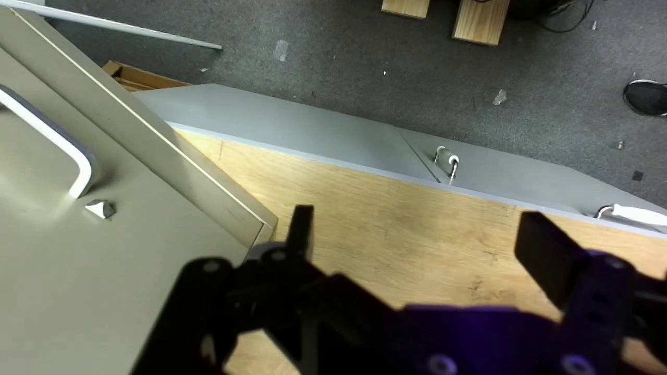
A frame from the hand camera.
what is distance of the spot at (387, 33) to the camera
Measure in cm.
129.0 cm.
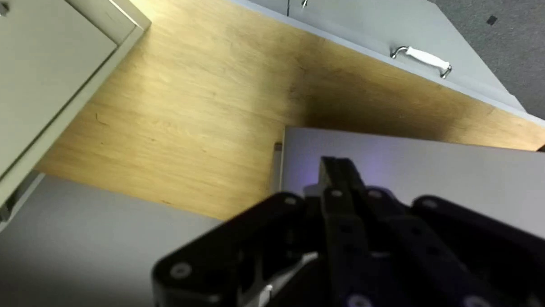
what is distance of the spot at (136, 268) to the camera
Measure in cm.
117.3 cm.
